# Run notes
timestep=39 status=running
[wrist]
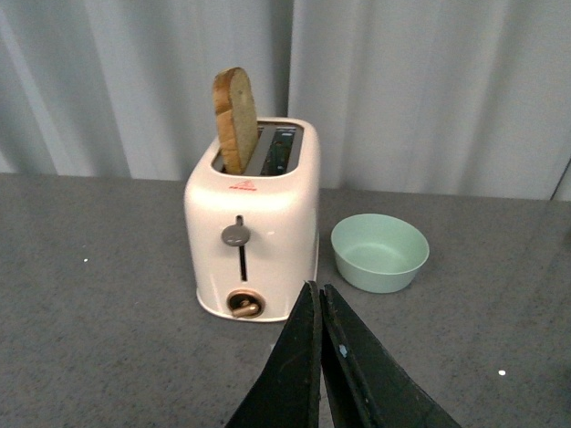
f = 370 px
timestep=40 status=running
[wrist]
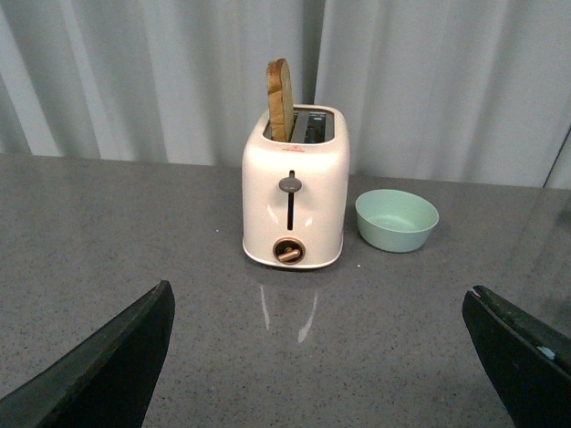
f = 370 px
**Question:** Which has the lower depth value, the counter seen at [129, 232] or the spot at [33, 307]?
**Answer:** The spot at [33, 307]

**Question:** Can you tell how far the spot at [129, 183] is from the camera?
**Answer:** 69.5cm

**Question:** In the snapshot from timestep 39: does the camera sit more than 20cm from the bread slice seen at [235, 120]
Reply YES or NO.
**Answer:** YES

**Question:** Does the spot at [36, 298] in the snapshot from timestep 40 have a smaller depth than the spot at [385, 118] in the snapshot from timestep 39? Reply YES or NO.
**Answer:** YES

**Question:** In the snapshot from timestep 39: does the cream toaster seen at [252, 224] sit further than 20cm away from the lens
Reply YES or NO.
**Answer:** YES

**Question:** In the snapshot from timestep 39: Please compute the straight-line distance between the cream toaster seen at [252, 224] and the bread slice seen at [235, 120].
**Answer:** 11.1cm

